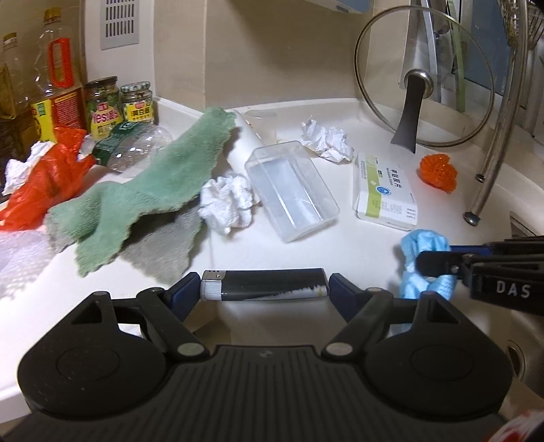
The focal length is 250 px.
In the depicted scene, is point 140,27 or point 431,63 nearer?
point 140,27

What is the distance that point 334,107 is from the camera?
51.1cm

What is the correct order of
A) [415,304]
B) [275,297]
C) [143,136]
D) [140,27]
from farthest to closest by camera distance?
[140,27], [143,136], [275,297], [415,304]

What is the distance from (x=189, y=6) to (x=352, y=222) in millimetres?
373

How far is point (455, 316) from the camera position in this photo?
6.4cm

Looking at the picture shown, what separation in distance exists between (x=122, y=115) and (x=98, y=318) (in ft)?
1.42

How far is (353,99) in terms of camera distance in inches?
21.94

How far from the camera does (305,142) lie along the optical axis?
34.8 centimetres

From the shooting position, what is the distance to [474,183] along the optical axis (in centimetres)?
38.1

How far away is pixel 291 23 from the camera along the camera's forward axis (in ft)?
1.09

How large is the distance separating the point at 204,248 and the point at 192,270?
0.081ft

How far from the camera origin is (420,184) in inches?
13.39

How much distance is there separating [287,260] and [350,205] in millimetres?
118

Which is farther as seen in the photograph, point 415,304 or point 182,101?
point 182,101

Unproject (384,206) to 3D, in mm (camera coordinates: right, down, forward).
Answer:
(125, -10, 244)

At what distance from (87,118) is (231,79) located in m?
0.28

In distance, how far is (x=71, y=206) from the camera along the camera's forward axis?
0.19 meters

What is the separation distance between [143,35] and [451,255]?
0.58 m

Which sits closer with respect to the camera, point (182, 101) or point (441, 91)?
point (182, 101)

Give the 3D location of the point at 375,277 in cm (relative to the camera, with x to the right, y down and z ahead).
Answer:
(9.3, 5.2, 19.3)

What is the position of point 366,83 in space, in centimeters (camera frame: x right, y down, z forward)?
(26.3, -34.3, 55.5)

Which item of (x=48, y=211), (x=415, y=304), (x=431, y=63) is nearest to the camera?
(x=415, y=304)

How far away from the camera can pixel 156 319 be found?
2.94 inches
